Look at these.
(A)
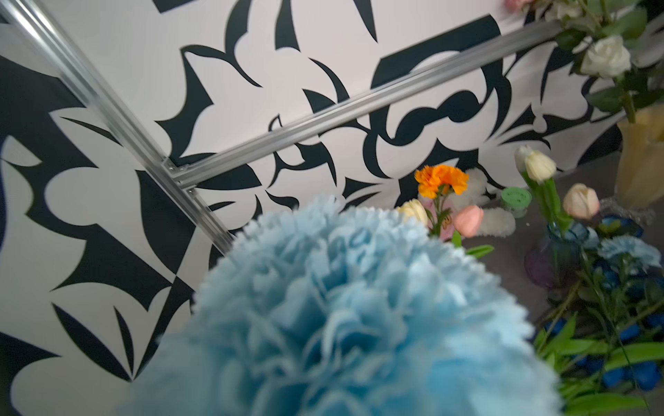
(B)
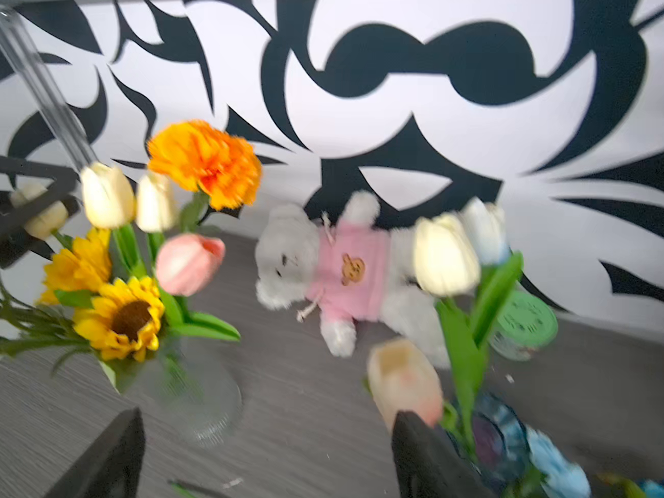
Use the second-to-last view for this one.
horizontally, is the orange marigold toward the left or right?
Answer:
Right.
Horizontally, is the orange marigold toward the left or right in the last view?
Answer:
Left.
